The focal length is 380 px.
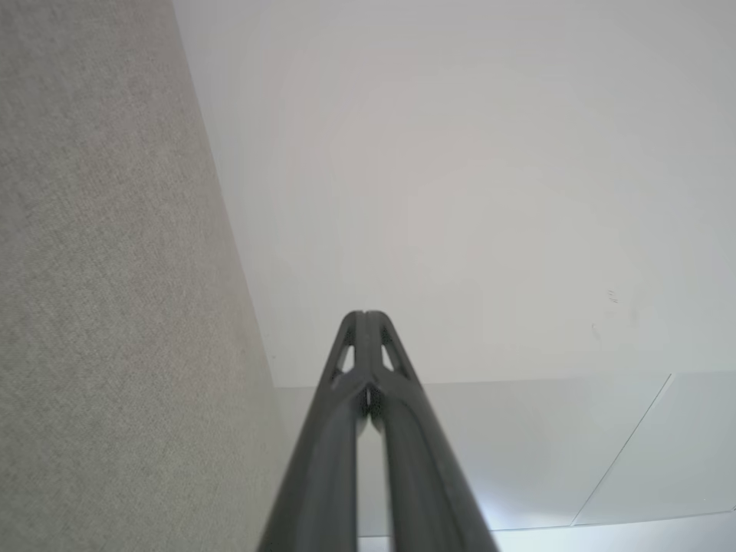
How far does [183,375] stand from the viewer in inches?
11.39

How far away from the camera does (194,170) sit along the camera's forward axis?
0.328m

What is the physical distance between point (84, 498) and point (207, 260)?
20.1cm

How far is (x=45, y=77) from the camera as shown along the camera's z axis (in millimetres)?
168

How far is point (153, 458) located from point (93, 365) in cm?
9.2

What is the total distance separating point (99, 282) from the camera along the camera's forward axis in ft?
0.657

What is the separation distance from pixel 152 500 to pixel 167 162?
23.5cm

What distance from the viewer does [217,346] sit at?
357 millimetres

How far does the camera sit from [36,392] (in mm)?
161

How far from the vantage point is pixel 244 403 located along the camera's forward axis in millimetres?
435

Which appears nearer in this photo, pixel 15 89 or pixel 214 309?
pixel 15 89

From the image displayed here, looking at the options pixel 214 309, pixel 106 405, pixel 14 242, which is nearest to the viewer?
pixel 14 242

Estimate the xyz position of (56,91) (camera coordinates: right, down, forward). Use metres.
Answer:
(-0.151, -0.090, 0.174)

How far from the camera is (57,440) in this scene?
0.172 m

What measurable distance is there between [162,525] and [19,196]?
23.0 centimetres

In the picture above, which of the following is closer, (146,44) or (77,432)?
(77,432)

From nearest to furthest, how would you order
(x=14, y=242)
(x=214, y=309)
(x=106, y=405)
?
(x=14, y=242) → (x=106, y=405) → (x=214, y=309)

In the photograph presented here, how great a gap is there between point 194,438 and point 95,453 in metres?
0.115

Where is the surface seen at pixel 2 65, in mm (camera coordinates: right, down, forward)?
(-152, -88, 146)

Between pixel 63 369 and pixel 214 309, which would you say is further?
pixel 214 309

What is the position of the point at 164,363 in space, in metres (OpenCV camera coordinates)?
(-0.142, 0.061, 0.263)

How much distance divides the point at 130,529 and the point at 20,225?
186mm

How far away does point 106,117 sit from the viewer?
21.2 cm
